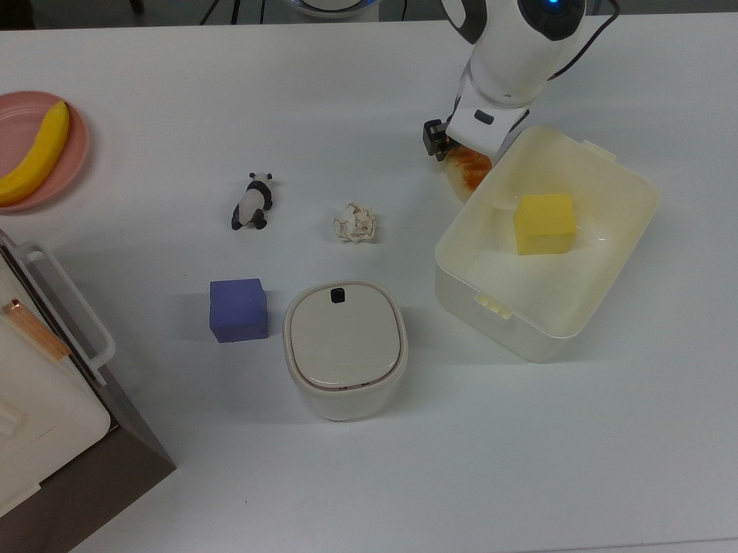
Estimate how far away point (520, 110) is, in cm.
76.2
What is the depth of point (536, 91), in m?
0.74
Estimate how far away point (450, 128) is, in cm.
76.3
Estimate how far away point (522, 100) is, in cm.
74.7
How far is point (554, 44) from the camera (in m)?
0.65
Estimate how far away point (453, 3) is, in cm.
70.1
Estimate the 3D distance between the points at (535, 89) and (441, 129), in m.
0.16
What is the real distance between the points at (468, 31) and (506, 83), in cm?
6.6
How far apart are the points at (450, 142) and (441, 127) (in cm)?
4.2
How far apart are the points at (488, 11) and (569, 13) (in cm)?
8.0
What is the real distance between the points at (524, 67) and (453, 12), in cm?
10.2
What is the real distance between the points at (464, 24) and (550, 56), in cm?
10.0
